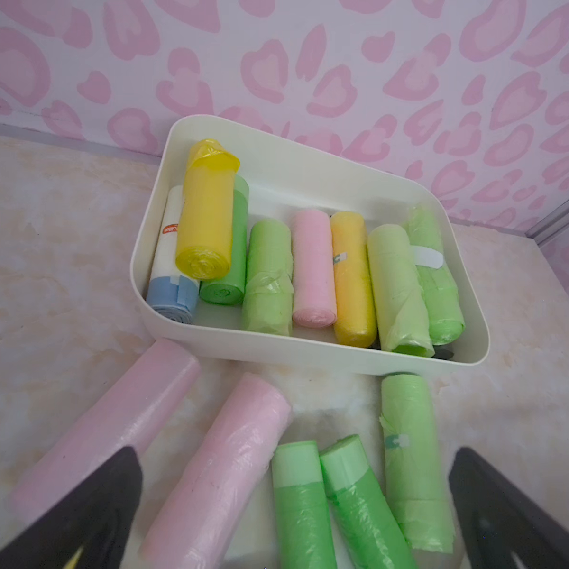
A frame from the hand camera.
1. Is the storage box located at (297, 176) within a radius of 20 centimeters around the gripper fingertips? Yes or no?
No
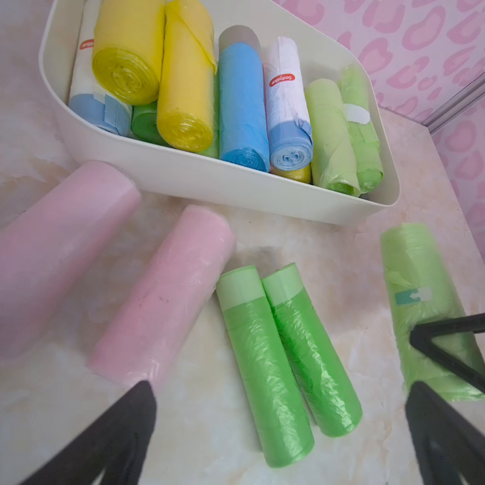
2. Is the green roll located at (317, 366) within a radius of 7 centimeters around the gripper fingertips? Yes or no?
No
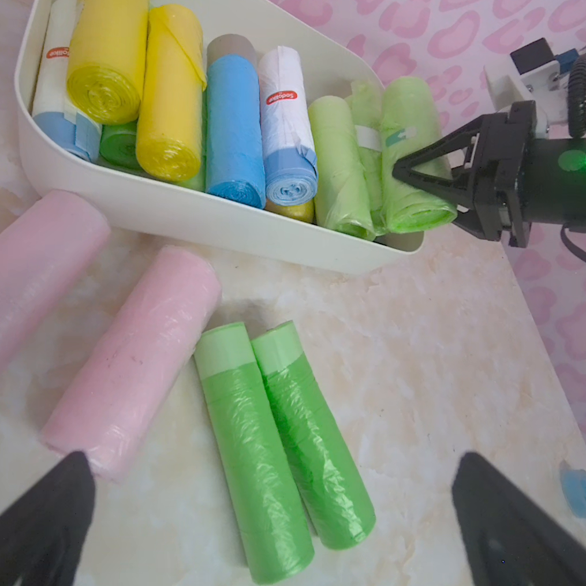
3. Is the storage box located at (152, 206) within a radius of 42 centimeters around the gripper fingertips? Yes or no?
Yes
